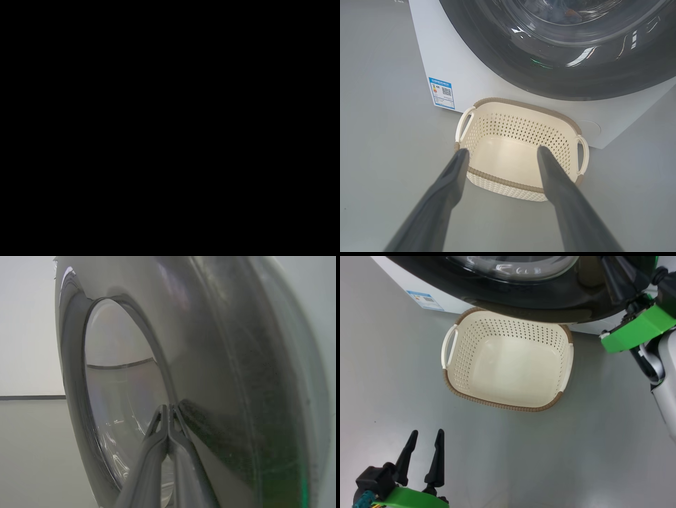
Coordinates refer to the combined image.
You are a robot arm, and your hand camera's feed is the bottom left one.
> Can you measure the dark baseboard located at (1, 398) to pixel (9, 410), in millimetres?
Just about 153 mm.
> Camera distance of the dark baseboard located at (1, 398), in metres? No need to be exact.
1.21 m.
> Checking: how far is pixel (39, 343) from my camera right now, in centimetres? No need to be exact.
Pixel (39, 343) sits about 116 cm away.
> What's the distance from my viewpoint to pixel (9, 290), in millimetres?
Roughly 1031 mm from the viewpoint.
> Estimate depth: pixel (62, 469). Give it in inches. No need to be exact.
Maybe 27 in.
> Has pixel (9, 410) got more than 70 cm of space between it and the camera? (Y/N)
Y
